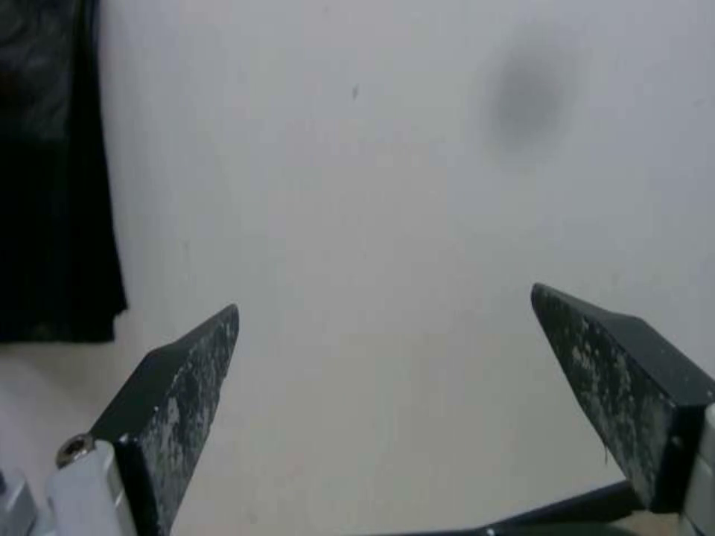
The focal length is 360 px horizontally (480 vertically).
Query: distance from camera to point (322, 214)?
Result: 18.3 in
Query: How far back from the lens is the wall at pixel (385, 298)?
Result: 19.5 in
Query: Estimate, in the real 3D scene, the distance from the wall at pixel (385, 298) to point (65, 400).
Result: 16.2 in
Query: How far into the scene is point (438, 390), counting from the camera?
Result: 20.8 in
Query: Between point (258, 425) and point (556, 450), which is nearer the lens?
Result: point (258, 425)
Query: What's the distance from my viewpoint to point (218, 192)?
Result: 17.2 in
